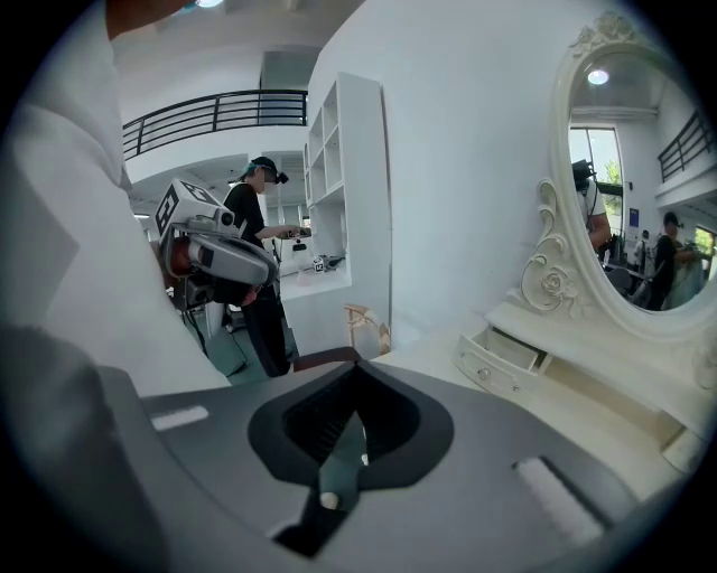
Q1. By what amount is the spot at pixel (366, 184) deeper than the spot at pixel (480, 359)? Spell it out.
A1. Fifty-three centimetres.

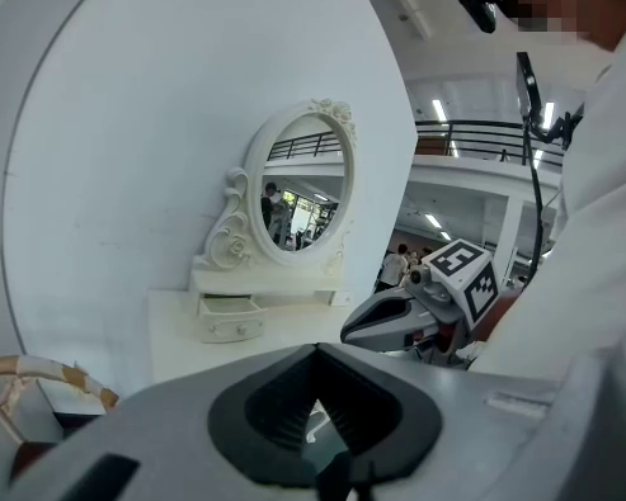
Q2. By what amount is the spot at pixel (399, 227) deeper than the spot at pixel (189, 208)? Spell it out.
A2. Five hundred twenty centimetres.

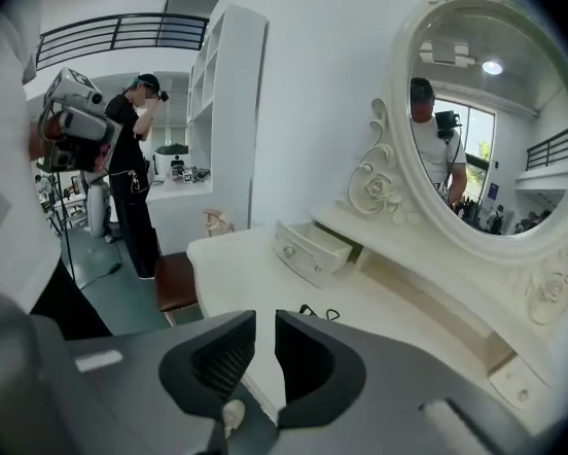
Q3. By what amount is the spot at pixel (366, 205) deeper than the spot at pixel (292, 250)? Spell it out.
A3. Eight centimetres.

